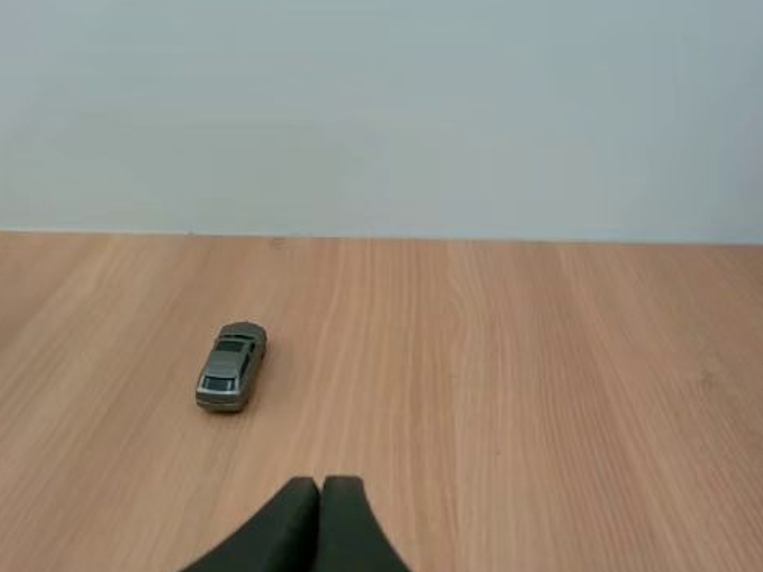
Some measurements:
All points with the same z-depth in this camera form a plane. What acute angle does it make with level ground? 59 degrees
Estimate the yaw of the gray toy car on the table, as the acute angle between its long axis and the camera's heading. 6 degrees
